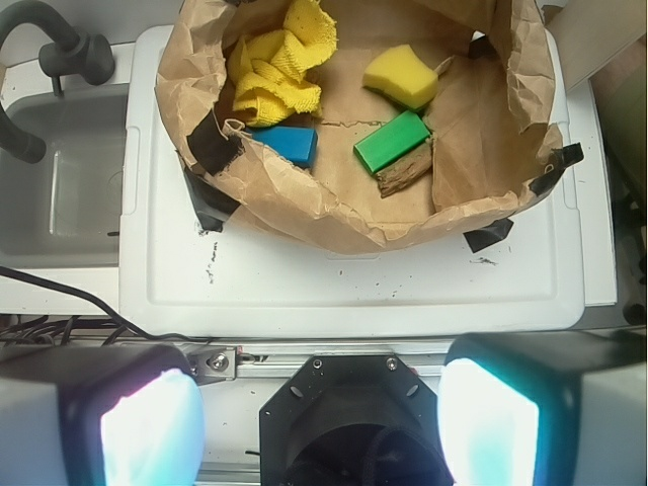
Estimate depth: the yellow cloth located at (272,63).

11.2 inches

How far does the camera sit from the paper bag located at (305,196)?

6.8 inches

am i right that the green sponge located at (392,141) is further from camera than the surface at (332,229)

Yes

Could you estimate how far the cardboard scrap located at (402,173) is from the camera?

11.2 inches

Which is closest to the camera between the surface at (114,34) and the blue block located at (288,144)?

The blue block located at (288,144)

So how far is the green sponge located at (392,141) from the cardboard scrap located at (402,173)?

1.2 inches

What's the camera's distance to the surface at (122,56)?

13.2 inches

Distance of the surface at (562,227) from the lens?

11.5 inches

